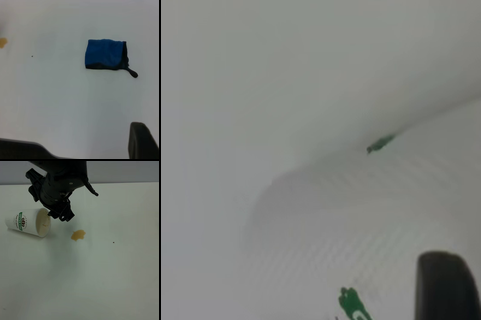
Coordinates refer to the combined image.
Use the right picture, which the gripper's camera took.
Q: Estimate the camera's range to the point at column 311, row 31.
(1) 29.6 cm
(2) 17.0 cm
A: 1
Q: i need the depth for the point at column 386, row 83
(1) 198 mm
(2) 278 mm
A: 2
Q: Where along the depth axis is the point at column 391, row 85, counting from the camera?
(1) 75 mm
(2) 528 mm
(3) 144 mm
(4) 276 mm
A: 4
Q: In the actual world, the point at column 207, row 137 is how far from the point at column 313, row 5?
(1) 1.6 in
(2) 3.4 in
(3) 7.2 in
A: 2
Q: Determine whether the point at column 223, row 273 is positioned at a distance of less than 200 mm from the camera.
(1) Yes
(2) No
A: 2
